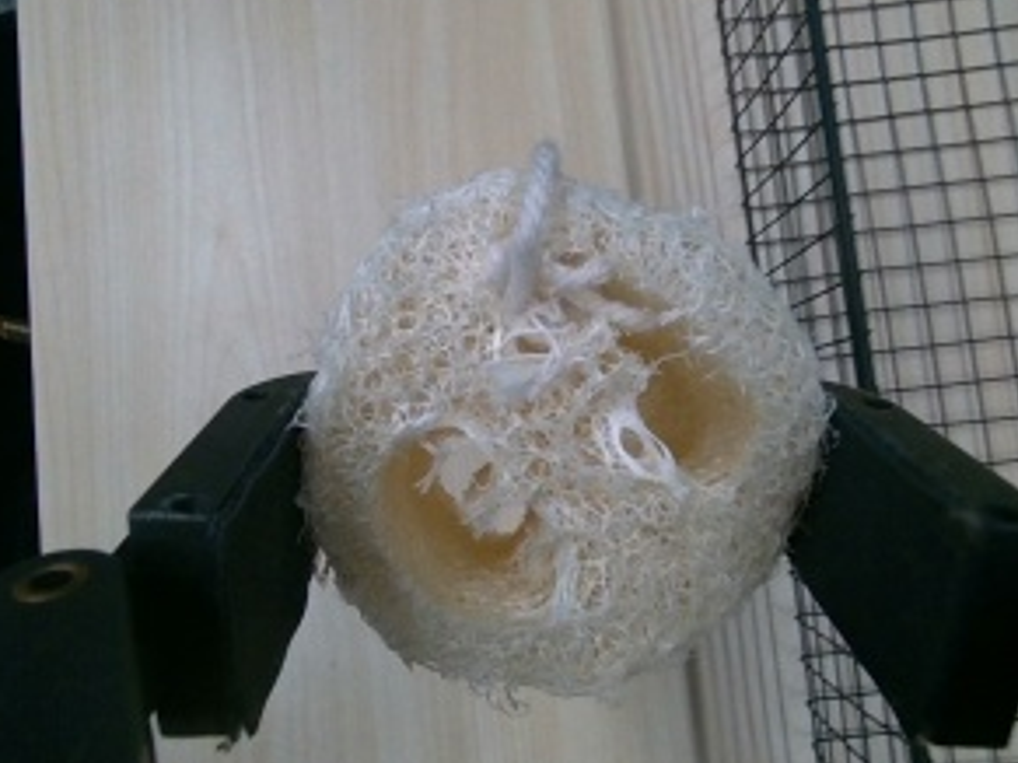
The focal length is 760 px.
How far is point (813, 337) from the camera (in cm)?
24.7
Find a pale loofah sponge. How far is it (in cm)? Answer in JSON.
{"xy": [564, 418], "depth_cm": 7.9}
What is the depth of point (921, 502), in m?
0.071
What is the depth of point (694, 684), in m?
0.239
